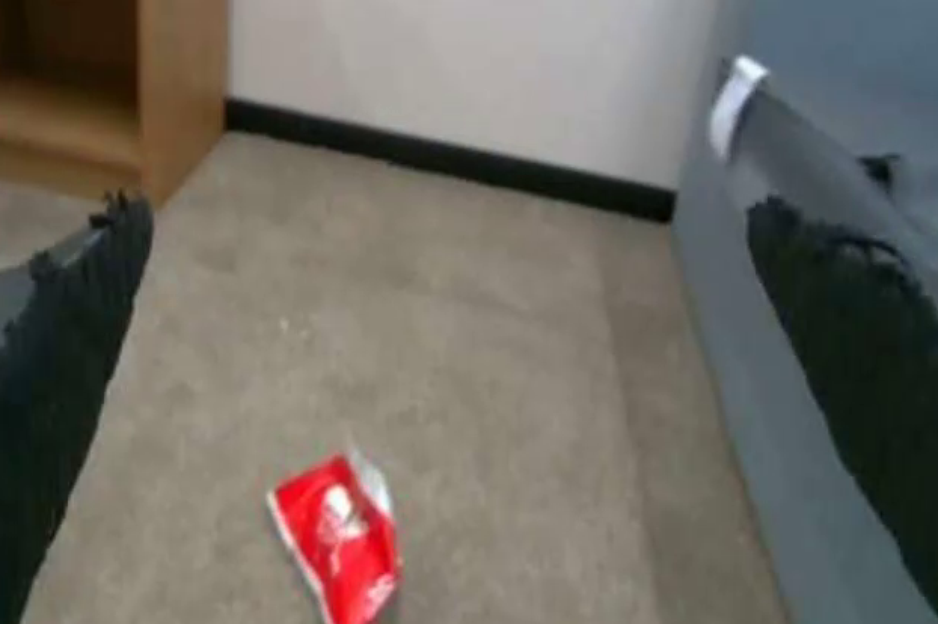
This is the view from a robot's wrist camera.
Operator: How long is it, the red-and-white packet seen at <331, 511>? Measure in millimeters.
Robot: 142 millimeters
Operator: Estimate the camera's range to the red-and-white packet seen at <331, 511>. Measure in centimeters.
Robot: 64.1 centimeters
